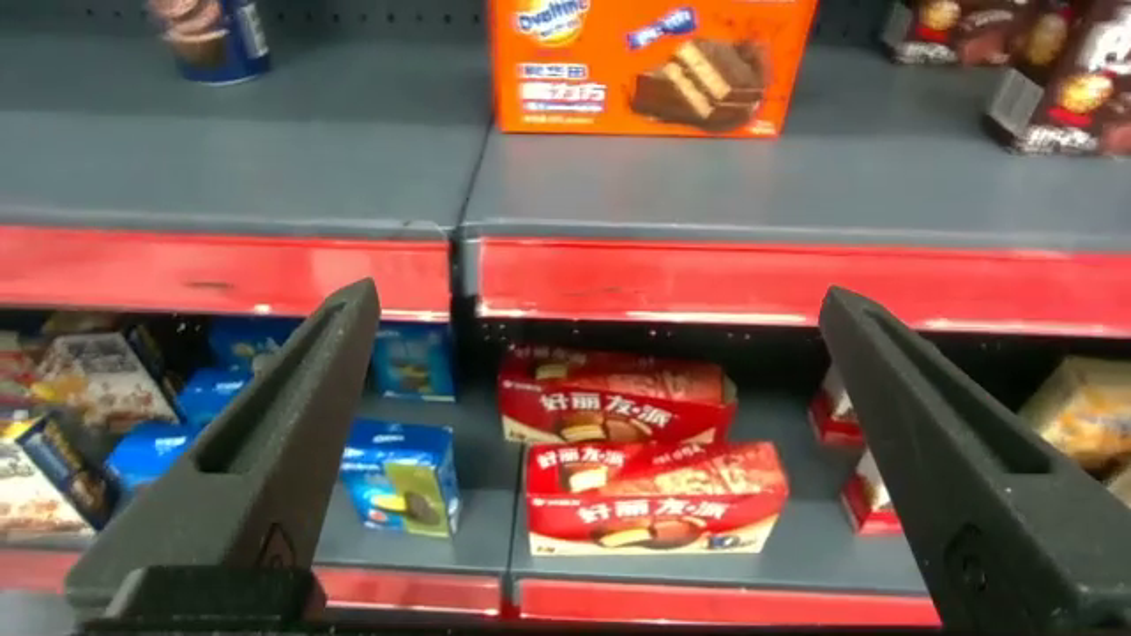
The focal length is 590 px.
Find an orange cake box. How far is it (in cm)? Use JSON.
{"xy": [645, 68], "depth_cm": 34.6}
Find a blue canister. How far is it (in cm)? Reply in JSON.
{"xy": [209, 27], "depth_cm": 40.5}
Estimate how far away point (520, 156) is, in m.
0.353
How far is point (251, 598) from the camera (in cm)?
6.0
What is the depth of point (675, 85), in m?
0.352
